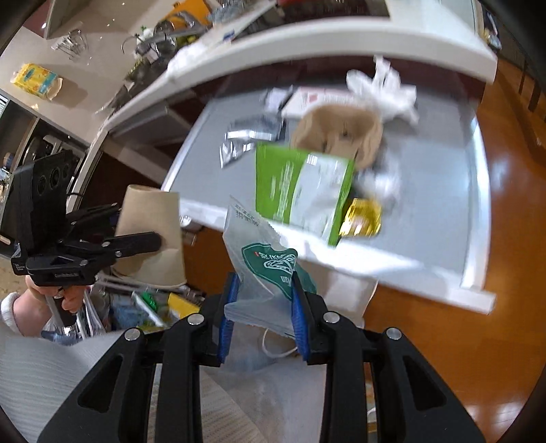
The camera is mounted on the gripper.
[request] what is distance of the spot at <93, 144> to the camera
[reply] 78.0 cm
[request] Between the spot at <140, 167> and the spot at <156, 101>, what's the distance?
[reply] 81.5 cm
[request] What's the depth to the spot at <429, 235>?
[reply] 16.9 cm
[request] Would you say the spot at <307, 340> or the spot at <140, 167> is farther from the camera?
[reply] The spot at <140, 167>
[request] More than 53 cm between the camera and the spot at <229, 151>? (yes/no)
[reply] No
[request] The spot at <303, 86> vs the spot at <156, 101>, which is nearer the lens?
[reply] The spot at <303, 86>
